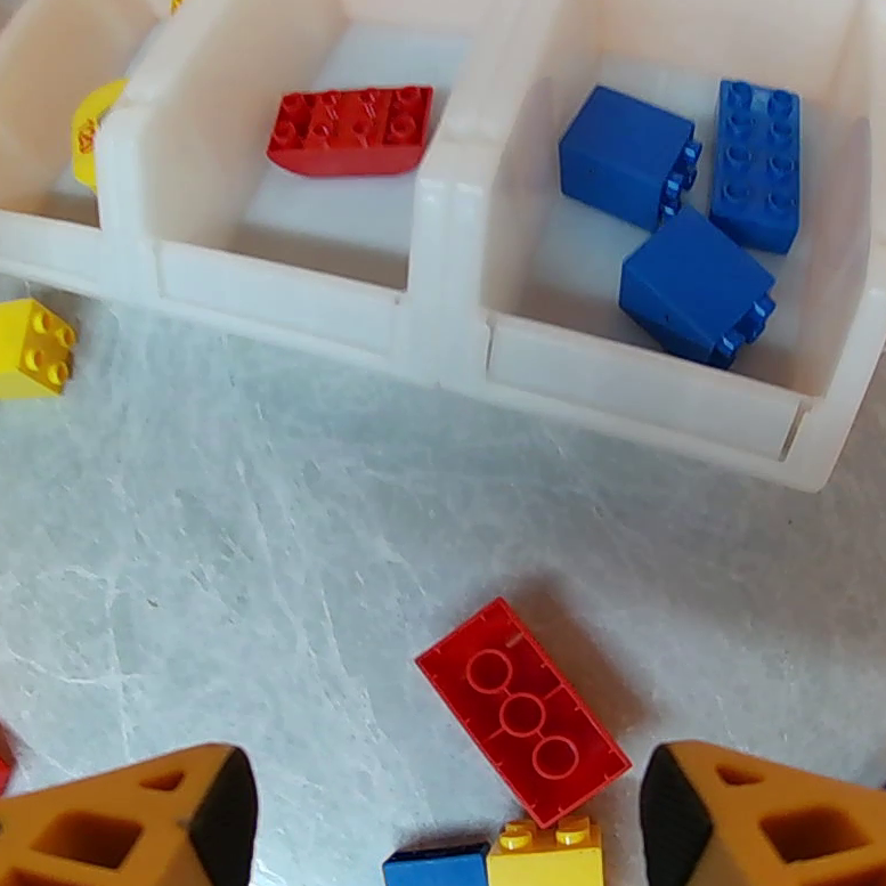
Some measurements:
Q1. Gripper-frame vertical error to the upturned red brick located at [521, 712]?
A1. Shift 0.093 m down.

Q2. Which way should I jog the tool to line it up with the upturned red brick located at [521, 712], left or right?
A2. Confirmed: right.

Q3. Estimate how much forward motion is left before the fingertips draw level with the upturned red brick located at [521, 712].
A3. 0.080 m along the approach axis.

